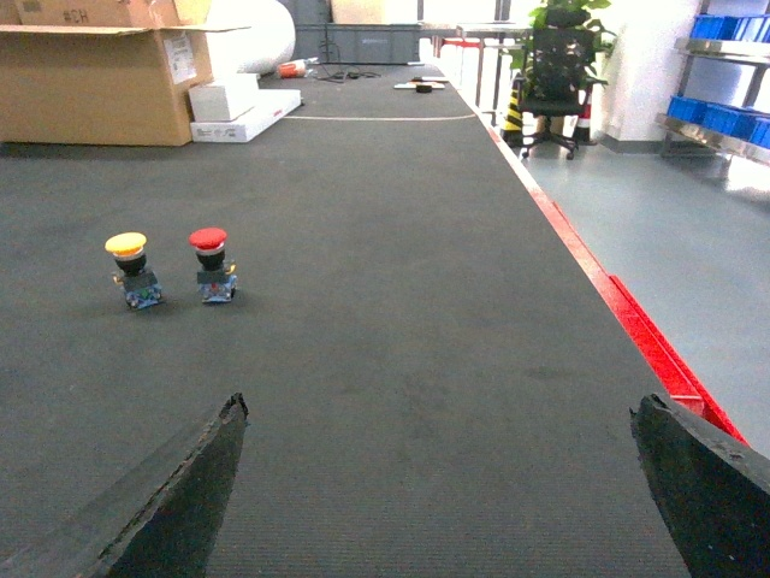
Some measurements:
Q1. Looking at the image, how far left or right of the fingertips is the red strip located at (686, 388)? A rough figure will do. Write numbers in words.
A1. Twenty-five centimetres to the right.

Q2. Tell me whether the jaws would still fall short of the red strip located at (686, 388) once pushed 20 centimetres along their axis.
A2. Yes.

Q3. The dark conveyor belt located at (439, 379) sideways from the fingers: how far? A rough figure will do. Write numbers in words.
A3. Three centimetres to the right.

Q4. would 47 centimetres of forward travel leave the gripper short of the dark conveyor belt located at (439, 379)
A4. No.

